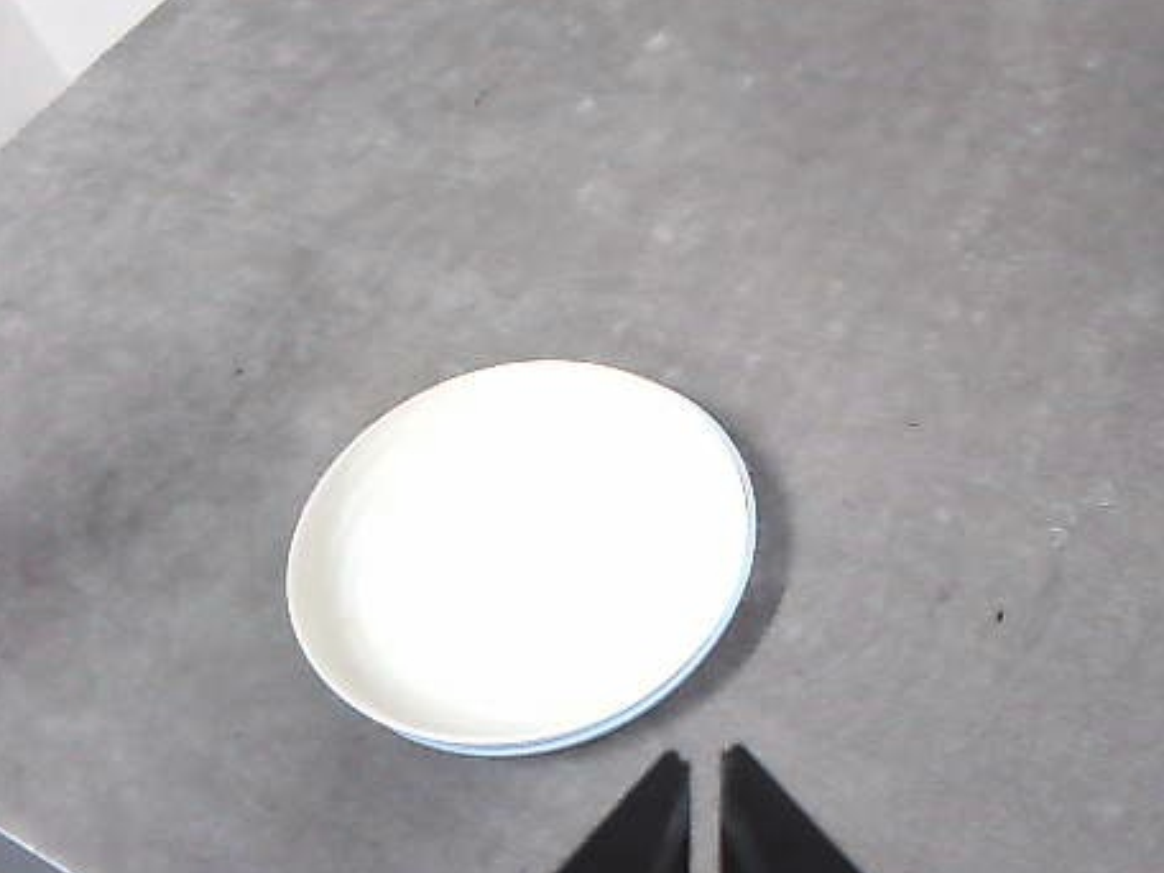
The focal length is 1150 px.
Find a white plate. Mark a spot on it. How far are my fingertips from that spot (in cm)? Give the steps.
Where the fingertips would meet: at (708, 788), depth ≈ 12.3 cm
White plate: at (522, 552), depth ≈ 52.1 cm
Forward = object depth - fingertip depth = 52.1 - 12.3 = 39.8 cm
Right of the fingertips ≈ -8.1 cm
Down from the fingertips ≈ -1.1 cm
Straight-line distance = √(forward² + right² + down²) = √(39.8² + (-8.1)² + (-1.1)²) = 40.6 cm
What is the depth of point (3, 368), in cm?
67.0
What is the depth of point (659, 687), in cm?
46.4
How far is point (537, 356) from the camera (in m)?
0.602
